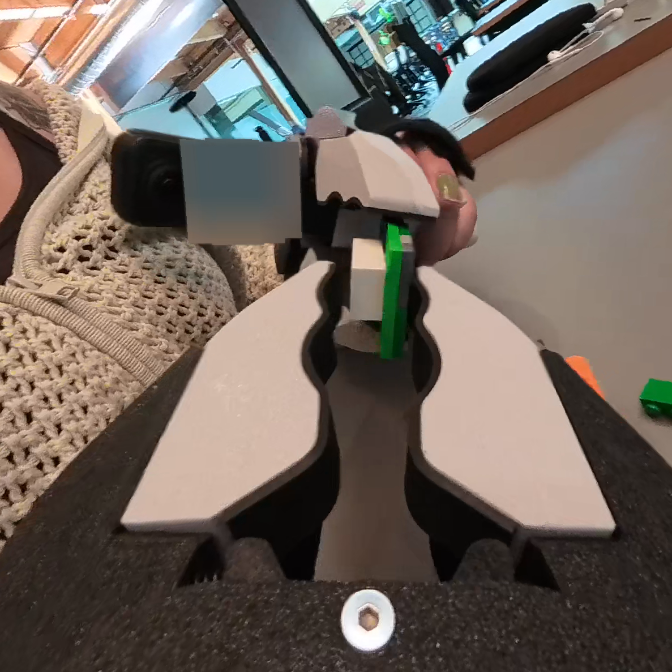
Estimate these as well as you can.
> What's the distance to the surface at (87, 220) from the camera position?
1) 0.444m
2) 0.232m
2)
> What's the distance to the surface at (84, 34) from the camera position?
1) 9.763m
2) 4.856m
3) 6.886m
2)
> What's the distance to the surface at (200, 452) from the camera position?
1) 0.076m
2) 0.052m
1)
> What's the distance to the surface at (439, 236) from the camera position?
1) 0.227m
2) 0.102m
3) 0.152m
1)
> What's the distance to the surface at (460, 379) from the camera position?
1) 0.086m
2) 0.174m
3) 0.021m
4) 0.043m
1)
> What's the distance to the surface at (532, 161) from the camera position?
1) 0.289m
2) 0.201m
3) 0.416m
3)
